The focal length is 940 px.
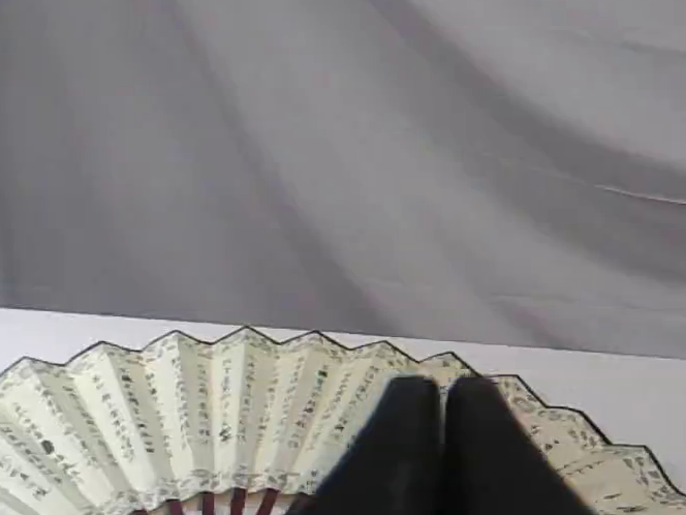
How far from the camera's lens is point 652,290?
5.115 feet

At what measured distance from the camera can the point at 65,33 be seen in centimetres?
150.0

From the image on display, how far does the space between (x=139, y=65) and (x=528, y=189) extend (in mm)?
648

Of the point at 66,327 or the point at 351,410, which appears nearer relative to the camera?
the point at 351,410

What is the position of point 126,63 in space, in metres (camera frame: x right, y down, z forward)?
(-0.336, -0.304, 1.507)

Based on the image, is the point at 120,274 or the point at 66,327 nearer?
the point at 66,327

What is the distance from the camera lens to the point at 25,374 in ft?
2.401

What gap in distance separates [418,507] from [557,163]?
57.30 inches

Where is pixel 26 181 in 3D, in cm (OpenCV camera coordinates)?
(-51.6, -12.7, 161.3)

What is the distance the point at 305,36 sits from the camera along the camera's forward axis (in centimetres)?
145.5

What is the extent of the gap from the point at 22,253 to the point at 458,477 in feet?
5.474

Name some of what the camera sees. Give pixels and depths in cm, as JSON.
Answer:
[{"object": "fan", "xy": [163, 434], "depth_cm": 66.4}]

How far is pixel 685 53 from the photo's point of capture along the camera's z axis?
1.395 meters

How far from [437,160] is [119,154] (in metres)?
0.517

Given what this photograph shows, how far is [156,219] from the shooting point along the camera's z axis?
1.612 metres

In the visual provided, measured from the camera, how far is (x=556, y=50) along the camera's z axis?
4.647 ft

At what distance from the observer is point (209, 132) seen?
1.536 m

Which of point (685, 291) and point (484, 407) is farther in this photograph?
point (685, 291)
